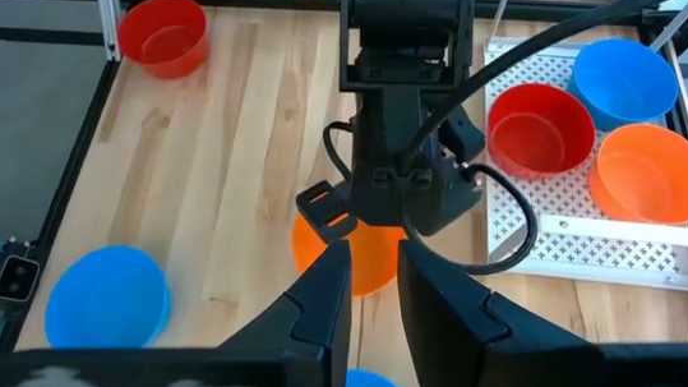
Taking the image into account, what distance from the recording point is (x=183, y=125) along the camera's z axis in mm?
536

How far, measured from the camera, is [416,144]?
222 mm

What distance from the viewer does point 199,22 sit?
0.559m

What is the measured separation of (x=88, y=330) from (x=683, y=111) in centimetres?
72.9

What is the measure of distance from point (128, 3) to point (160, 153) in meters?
0.260

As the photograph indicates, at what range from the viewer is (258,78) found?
1.845ft

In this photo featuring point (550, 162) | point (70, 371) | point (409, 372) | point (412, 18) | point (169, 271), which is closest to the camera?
point (70, 371)

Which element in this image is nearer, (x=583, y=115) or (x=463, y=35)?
(x=463, y=35)

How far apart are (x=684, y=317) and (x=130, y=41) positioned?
28.75 inches

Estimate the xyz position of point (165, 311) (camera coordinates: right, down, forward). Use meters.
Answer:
(-0.180, 0.118, 0.418)

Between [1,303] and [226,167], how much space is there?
268 millimetres

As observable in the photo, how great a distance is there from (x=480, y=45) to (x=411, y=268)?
0.558m

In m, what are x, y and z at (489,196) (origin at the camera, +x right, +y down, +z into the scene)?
(0.169, 0.003, 0.483)

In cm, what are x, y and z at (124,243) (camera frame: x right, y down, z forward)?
(-25.3, 5.7, 47.7)

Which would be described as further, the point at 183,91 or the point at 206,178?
the point at 183,91

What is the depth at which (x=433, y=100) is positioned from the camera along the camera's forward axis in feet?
0.833

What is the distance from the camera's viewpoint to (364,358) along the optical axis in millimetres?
424

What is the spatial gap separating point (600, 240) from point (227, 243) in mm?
419

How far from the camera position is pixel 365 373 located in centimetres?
38.8

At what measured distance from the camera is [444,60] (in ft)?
0.858

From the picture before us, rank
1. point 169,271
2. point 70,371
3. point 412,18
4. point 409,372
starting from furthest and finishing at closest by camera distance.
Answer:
point 169,271 → point 409,372 → point 412,18 → point 70,371

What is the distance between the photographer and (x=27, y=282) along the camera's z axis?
1.450ft
